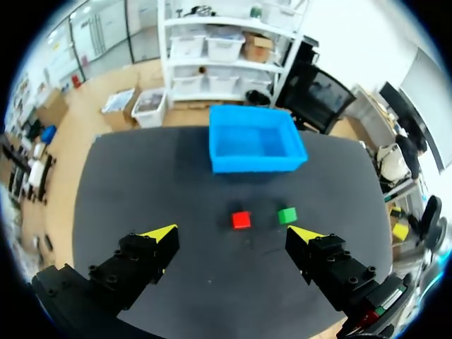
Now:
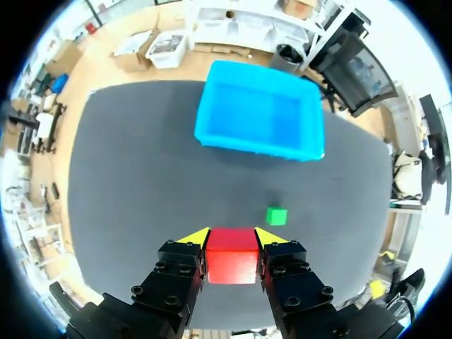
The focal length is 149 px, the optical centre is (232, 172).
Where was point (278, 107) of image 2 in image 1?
[263, 136]
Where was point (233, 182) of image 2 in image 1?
[244, 197]
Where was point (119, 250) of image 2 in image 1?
hidden
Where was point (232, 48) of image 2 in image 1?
[207, 102]
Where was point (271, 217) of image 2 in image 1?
[284, 216]
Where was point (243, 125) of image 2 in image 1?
[240, 153]
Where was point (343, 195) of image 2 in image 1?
[336, 190]
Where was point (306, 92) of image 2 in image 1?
[282, 118]
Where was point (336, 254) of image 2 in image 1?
[352, 241]
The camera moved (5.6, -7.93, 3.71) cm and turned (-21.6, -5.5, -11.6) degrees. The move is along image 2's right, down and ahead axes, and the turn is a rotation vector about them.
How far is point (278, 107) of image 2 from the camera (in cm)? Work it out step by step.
Match in image 1: (263, 136)
Lens distortion: too large to triangulate
Depth ~ 30.6 cm
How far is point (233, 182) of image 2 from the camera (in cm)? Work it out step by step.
Match in image 1: (244, 197)
Lens distortion: small
With the camera's turn undone = (244, 197) rotated by (21.6, 5.5, 11.6) degrees = (259, 144)
Shift in y = 144 - 182 = -38 px
Pixels from centre = 144 - 172 = -28 px
Depth = (focal length * move down - pixels from centre * move ahead) / shift = (149 * (-7.93) - (-28) * 3.71) / (-38) = (-1181.57 - (-103.88)) / (-38) = -1077.69 / (-38) = 28.4 cm
